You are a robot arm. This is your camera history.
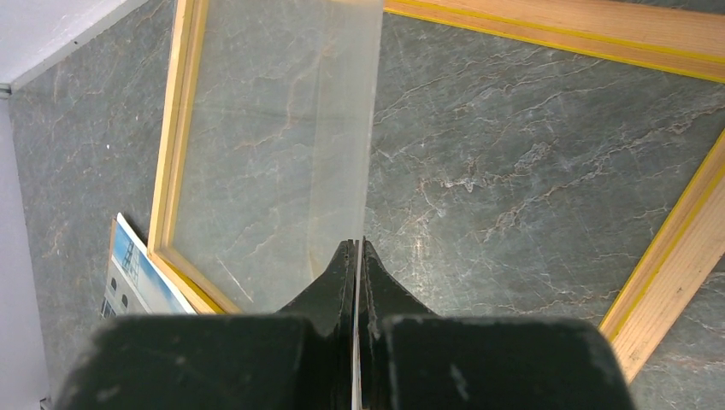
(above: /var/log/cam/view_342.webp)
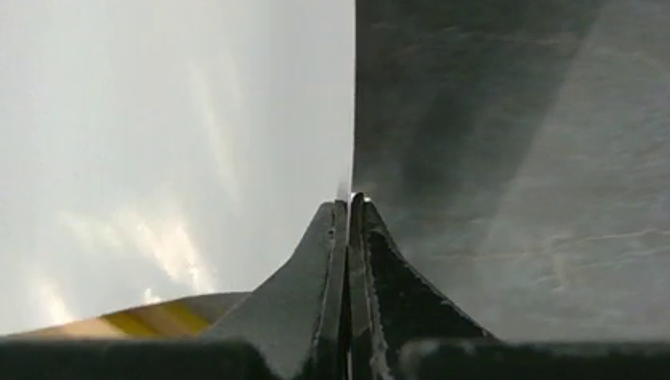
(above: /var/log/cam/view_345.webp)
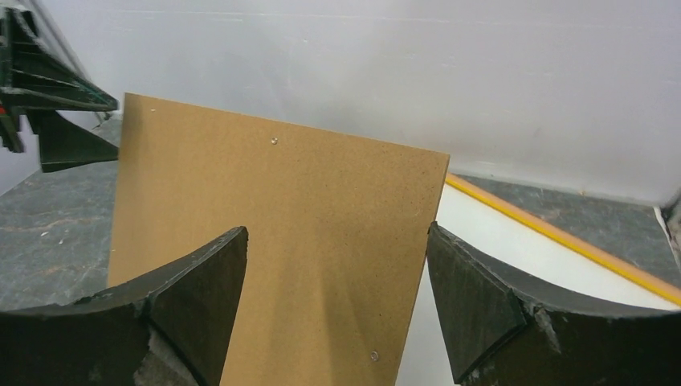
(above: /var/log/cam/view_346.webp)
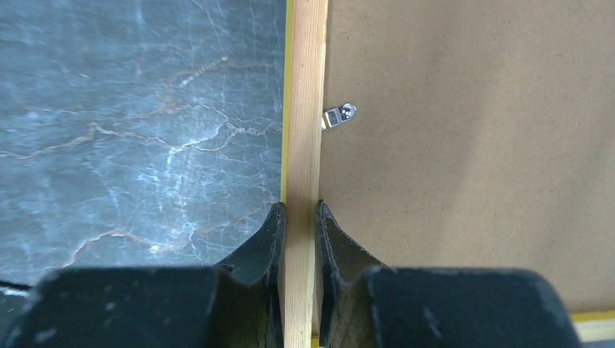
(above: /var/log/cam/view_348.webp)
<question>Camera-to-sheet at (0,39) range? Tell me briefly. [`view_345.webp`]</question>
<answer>The sheet at (0,39) sits 196 mm from the camera.</answer>
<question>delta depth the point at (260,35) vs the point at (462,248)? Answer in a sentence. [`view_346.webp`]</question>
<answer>The camera's distance to the point at (260,35) is greater than its distance to the point at (462,248) by 472 mm.</answer>
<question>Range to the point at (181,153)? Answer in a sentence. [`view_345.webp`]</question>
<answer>From the lens, the point at (181,153) is about 204 mm away.</answer>
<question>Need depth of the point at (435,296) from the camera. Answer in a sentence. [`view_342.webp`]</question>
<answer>The point at (435,296) lies at roughly 250 mm from the camera.</answer>
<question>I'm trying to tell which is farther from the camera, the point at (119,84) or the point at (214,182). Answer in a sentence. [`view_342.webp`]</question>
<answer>Of the point at (119,84) and the point at (214,182), the one farther from the camera is the point at (119,84).</answer>
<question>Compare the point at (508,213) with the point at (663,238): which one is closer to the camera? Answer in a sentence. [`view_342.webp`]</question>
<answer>Of the point at (508,213) and the point at (663,238), nearest the camera position is the point at (663,238).</answer>
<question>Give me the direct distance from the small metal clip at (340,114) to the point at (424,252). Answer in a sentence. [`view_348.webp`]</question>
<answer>Between the small metal clip at (340,114) and the point at (424,252), the distance is 109 mm.</answer>
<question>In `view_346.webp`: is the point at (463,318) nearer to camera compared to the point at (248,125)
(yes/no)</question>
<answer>yes</answer>
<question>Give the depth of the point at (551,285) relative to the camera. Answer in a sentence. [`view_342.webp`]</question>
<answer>The point at (551,285) has a depth from the camera of 208 mm.</answer>
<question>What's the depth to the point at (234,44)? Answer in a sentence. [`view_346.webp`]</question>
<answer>The point at (234,44) lies at roughly 613 mm from the camera.</answer>
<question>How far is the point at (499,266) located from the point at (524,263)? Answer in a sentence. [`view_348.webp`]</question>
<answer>The direct distance between the point at (499,266) and the point at (524,263) works out to 19 mm.</answer>
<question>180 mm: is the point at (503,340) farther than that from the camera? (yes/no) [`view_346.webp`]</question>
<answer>no</answer>
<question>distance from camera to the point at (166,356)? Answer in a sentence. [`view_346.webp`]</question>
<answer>Relative to the camera, the point at (166,356) sits at a depth of 79 mm.</answer>
